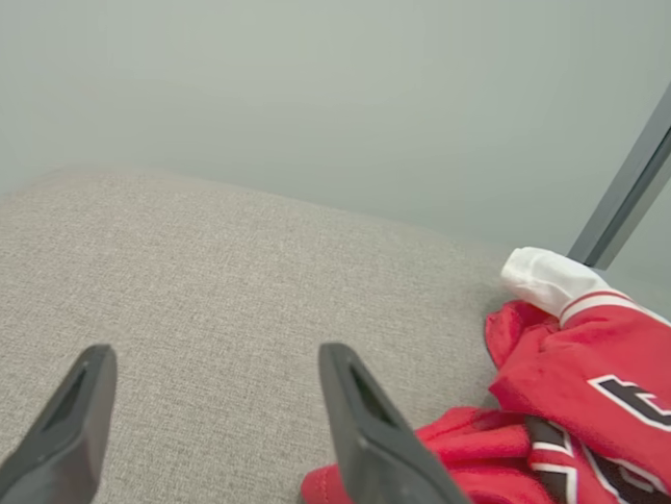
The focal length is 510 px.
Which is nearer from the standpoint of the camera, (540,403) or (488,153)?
(540,403)

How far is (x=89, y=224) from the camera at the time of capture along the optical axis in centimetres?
35.9

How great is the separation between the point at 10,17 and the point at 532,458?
2.684ft

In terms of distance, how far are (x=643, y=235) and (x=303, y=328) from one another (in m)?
0.67

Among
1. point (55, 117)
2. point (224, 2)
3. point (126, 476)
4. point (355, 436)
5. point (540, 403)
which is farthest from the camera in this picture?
point (55, 117)

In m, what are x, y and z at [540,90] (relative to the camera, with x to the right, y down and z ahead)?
(0.244, -0.194, 0.712)

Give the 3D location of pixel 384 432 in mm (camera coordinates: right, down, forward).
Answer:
(8, 28, 79)

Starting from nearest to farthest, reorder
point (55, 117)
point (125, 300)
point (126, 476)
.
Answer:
point (126, 476), point (125, 300), point (55, 117)

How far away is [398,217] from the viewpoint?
0.79m

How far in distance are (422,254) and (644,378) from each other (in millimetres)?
203

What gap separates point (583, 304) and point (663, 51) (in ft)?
1.72

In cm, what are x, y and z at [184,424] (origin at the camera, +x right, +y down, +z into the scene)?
(-6.8, 7.9, 22.0)

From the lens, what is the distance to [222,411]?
0.759 ft

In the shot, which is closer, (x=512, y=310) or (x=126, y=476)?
(x=126, y=476)

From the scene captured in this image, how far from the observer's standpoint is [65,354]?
237mm

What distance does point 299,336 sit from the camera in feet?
0.96

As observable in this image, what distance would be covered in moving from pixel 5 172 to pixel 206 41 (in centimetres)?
41.3

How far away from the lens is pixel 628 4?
66.9 cm

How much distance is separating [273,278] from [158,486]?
171mm

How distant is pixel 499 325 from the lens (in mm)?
330

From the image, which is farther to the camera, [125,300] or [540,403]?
[125,300]

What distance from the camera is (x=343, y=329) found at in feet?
1.01

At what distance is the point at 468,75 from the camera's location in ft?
2.32
